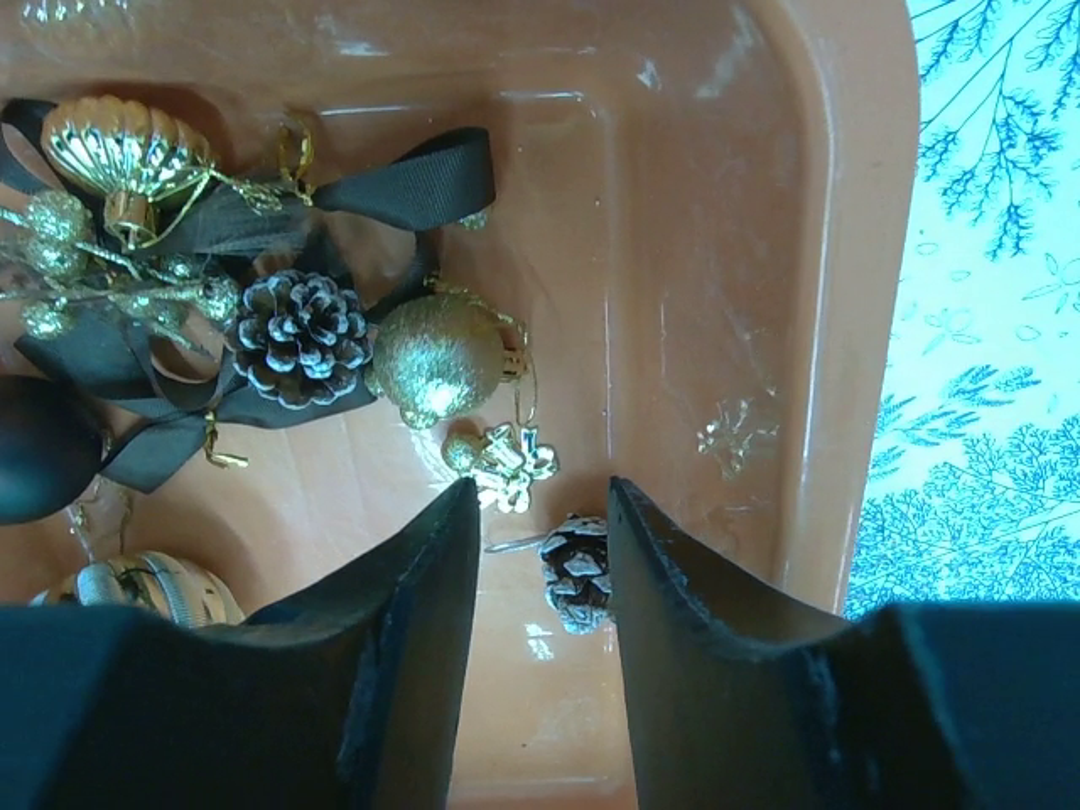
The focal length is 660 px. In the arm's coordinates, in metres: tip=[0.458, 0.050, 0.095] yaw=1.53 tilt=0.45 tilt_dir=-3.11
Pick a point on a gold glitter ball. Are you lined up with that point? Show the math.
Gold glitter ball: pixel (436, 360)
Going straight down, the gripper lands at: (550, 373)
Offset right in the image ~ -0.031 m
Offset up in the image ~ 0.017 m
Image right, in the arm's axes = (cos(yaw), sin(yaw)) = (cos(1.53), sin(1.53)) = (0.041, 0.999)
Image up, in the arm's axes = (-sin(yaw), cos(yaw)) = (-0.999, 0.041)
Move = offset right * image right + offset up * image up = -0.031 * (0.041, 0.999) + 0.017 * (-0.999, 0.041) = (-0.018, -0.030) m
New position = tip + move = (0.458, 0.050) + (-0.018, -0.030) = (0.440, 0.020) m
Distance to move = sqrt((-0.018)**2 + (-0.030)**2) = 0.035 m
Lined up (within 0.02 m)? 0.035 >= 0.02, so no
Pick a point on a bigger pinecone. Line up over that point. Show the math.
Bigger pinecone: pixel (301, 334)
Going straight down, the gripper lands at: (550, 373)
Offset right in the image ~ -0.070 m
Offset up in the image ~ 0.022 m
Image right, in the arm's axes = (cos(yaw), sin(yaw)) = (cos(1.53), sin(1.53)) = (0.041, 0.999)
Image up, in the arm's axes = (-sin(yaw), cos(yaw)) = (-0.999, 0.041)
Move = offset right * image right + offset up * image up = -0.070 * (0.041, 0.999) + 0.022 * (-0.999, 0.041) = (-0.025, -0.069) m
New position = tip + move = (0.458, 0.050) + (-0.025, -0.069) = (0.433, -0.019) m
Distance to move = sqrt((-0.025)**2 + (-0.069)**2) = 0.073 m
Lined up before moving (within 0.02 m)? 0.073 >= 0.02, so no
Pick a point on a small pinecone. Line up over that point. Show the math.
Small pinecone: pixel (579, 571)
Going straight down, the gripper lands at: (550, 373)
Offset right in the image ~ 0.010 m
Offset up in the image ~ -0.070 m
Image right, in the arm's axes = (cos(yaw), sin(yaw)) = (cos(1.53), sin(1.53)) = (0.041, 0.999)
Image up, in the arm's axes = (-sin(yaw), cos(yaw)) = (-0.999, 0.041)
Move = offset right * image right + offset up * image up = 0.010 * (0.041, 0.999) + (-0.070) * (-0.999, 0.041) = (0.070, 0.007) m
New position = tip + move = (0.458, 0.050) + (0.070, 0.007) = (0.528, 0.057) m
Distance to move = sqrt(0.070**2 + 0.007**2) = 0.070 m
Lined up before moving (within 0.02 m)? 0.070 >= 0.02, so no
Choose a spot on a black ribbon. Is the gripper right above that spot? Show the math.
Black ribbon: pixel (405, 178)
Going straight down, the gripper lands at: (550, 373)
Offset right in the image ~ -0.037 m
Offset up in the image ~ 0.065 m
Image right, in the arm's axes = (cos(yaw), sin(yaw)) = (cos(1.53), sin(1.53)) = (0.041, 0.999)
Image up, in the arm's axes = (-sin(yaw), cos(yaw)) = (-0.999, 0.041)
Move = offset right * image right + offset up * image up = -0.037 * (0.041, 0.999) + 0.065 * (-0.999, 0.041) = (-0.066, -0.034) m
New position = tip + move = (0.458, 0.050) + (-0.066, -0.034) = (0.392, 0.016) m
Distance to move = sqrt((-0.066)**2 + (-0.034)**2) = 0.074 m
Lined up (within 0.02 m)? 0.074 >= 0.02, so no
